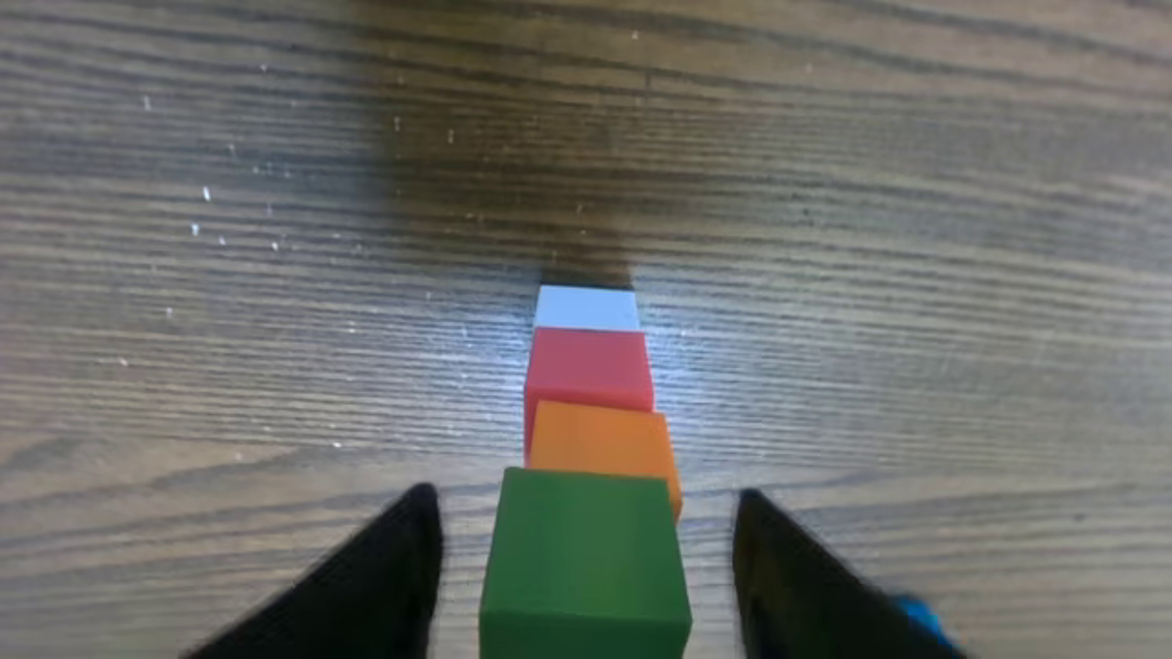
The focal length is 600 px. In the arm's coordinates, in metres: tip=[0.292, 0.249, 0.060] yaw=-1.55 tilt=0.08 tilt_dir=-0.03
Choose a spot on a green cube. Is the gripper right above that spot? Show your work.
Green cube: at (583, 601)
Where the gripper would land: (587, 335)
Error right in the picture ≈ 0.000 m
Error up in the picture ≈ 0.008 m (measured parallel to the ground, though from here the point appears below the landing spot)
Picture right, in the arm's axes = (cos(yaw), sin(yaw)) = (cos(-1.55), sin(-1.55)) = (0.021, -1.000)
Picture up, in the arm's axes = (-sin(yaw), cos(yaw)) = (1.000, 0.021)
Move = error right · picture right + error up · picture up = 0.000 · (0.021, -1.000) + 0.008 · (1.000, 0.021) = (0.008, 0.000) m
New position = tip + move = (0.292, 0.249) + (0.008, 0.000) = (0.300, 0.249) m
Distance to move = √(0.008² + 0.000²) = 0.008 m
Lined up (within 0.02 m)? 0.008 < 0.02, so yes
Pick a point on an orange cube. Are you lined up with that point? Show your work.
Orange cube: at (596, 440)
Where the gripper would land: (587, 335)
Error right in the picture ≈ 0.001 m
Error up in the picture ≈ 0.009 m (measured parallel to the ground, though from here the point appears below the landing spot)
Picture right, in the arm's axes = (cos(yaw), sin(yaw)) = (cos(-1.55), sin(-1.55)) = (0.021, -1.000)
Picture up, in the arm's axes = (-sin(yaw), cos(yaw)) = (1.000, 0.021)
Move = error right · picture right + error up · picture up = 0.001 · (0.021, -1.000) + 0.009 · (1.000, 0.021) = (0.009, -0.001) m
New position = tip + move = (0.292, 0.249) + (0.009, -0.001) = (0.301, 0.248) m
Distance to move = √(0.009² + (-0.001)²) = 0.009 m
Lined up (within 0.02 m)? 0.009 < 0.02, so yes
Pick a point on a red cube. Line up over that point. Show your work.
Red cube: at (588, 365)
Where the gripper would land: (587, 335)
Error right in the picture ≈ 0.000 m
Error up in the picture ≈ 0.011 m (measured parallel to the ground, though from here the point appears below the landing spot)
Picture right, in the arm's axes = (cos(yaw), sin(yaw)) = (cos(-1.55), sin(-1.55)) = (0.021, -1.000)
Picture up, in the arm's axes = (-sin(yaw), cos(yaw)) = (1.000, 0.021)
Move = error right · picture right + error up · picture up = 0.000 · (0.021, -1.000) + 0.011 · (1.000, 0.021) = (0.011, 0.000) m
New position = tip + move = (0.292, 0.249) + (0.011, 0.000) = (0.303, 0.249) m
Distance to move = √(0.011² + 0.000²) = 0.011 m
Already lined up (within 0.02 m)? 0.011 < 0.02, so yes
